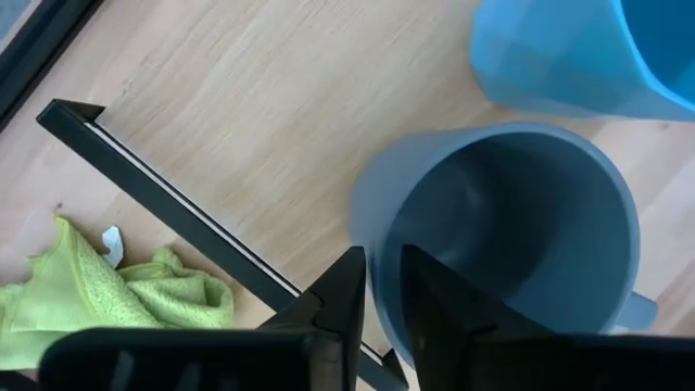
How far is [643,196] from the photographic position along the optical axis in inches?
14.90

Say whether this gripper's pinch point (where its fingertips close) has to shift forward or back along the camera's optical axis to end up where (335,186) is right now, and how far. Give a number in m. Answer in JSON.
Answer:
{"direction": "forward", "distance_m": 0.077}

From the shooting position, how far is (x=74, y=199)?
11.74 inches

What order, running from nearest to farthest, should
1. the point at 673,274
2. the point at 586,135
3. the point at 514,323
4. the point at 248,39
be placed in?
the point at 514,323 < the point at 248,39 < the point at 586,135 < the point at 673,274

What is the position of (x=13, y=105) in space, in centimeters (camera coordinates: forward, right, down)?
(27.6, -26.7, -7.4)

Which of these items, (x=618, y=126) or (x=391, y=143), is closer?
(x=391, y=143)

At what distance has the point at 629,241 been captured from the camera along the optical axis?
104 mm

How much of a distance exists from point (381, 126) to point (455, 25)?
6.5 centimetres

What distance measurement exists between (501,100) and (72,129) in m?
0.192

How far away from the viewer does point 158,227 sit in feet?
1.026

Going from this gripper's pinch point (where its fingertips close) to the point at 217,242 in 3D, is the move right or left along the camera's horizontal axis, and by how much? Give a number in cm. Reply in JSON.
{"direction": "left", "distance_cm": 6.8}

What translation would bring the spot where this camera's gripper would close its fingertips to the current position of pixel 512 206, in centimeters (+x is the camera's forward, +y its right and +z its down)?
(3.5, 5.7, -1.6)

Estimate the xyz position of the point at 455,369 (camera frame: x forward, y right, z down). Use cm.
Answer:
(6.4, 1.9, 3.1)

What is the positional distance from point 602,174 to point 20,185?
398mm

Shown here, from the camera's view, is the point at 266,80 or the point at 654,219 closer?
the point at 266,80

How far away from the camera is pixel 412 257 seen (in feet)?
0.308

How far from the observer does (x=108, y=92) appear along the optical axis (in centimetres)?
28.7

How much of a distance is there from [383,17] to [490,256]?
12.7 cm

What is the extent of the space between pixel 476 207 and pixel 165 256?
10.73 inches

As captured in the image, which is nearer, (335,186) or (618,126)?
(335,186)

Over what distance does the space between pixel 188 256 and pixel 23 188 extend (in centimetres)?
14.3

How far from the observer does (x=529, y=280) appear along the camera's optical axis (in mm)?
134

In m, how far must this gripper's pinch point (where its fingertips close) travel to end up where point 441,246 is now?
0.063

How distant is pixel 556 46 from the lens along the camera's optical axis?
114 millimetres

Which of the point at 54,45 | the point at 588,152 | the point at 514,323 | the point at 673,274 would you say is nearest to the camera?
the point at 514,323

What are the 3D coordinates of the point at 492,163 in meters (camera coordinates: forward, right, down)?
(0.142, 0.057, -0.014)

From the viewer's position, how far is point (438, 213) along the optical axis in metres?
0.160
